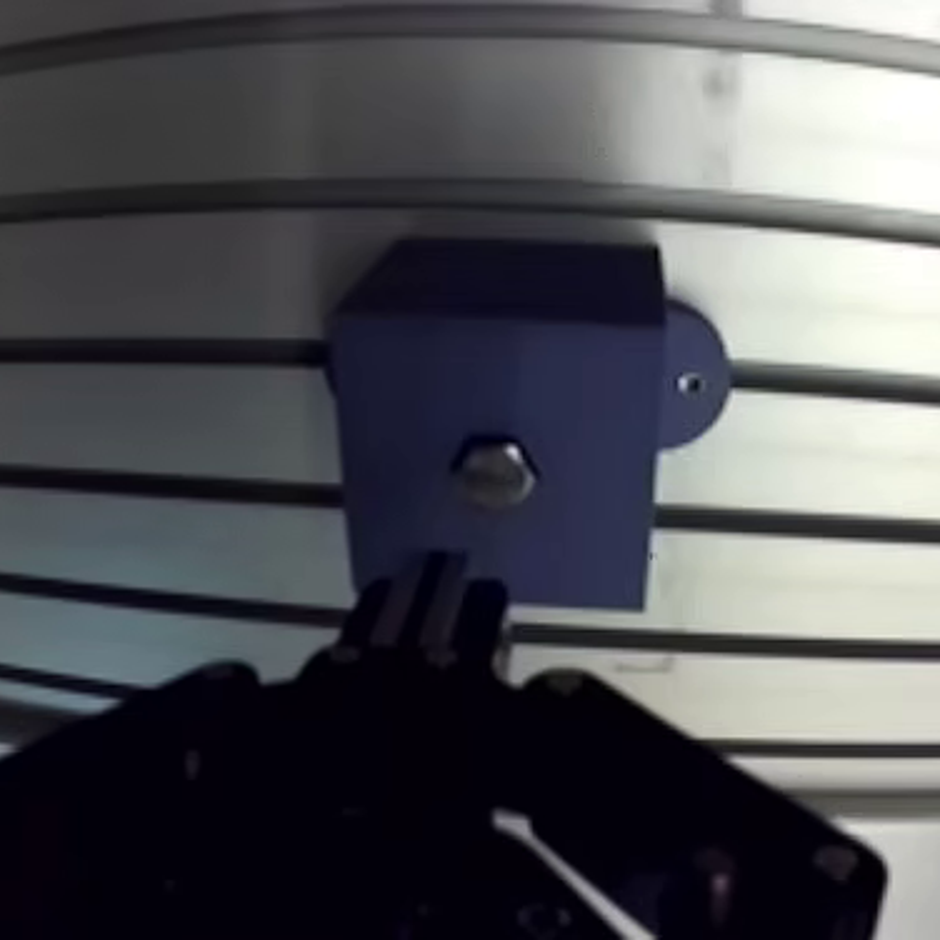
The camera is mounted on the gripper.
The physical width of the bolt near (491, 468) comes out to 1.8 centimeters.
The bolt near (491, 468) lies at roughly 21.7 centimeters from the camera.
